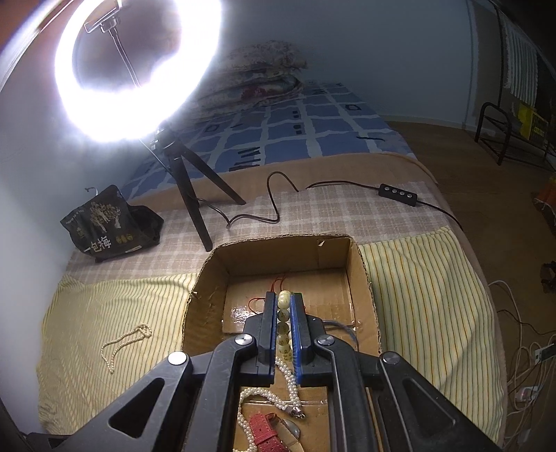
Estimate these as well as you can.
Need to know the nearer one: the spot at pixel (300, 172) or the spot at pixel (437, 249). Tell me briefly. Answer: Closer: the spot at pixel (437, 249)
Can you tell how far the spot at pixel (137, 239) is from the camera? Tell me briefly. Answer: It's about 342 millimetres away.
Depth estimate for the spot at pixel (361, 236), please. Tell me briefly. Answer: Roughly 290 millimetres.
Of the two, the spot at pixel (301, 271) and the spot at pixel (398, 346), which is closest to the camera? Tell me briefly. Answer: The spot at pixel (398, 346), by the look of it.
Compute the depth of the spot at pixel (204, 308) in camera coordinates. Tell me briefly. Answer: Close to 220 millimetres.
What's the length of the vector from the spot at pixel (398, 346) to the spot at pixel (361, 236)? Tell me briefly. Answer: I'd say 160 millimetres.
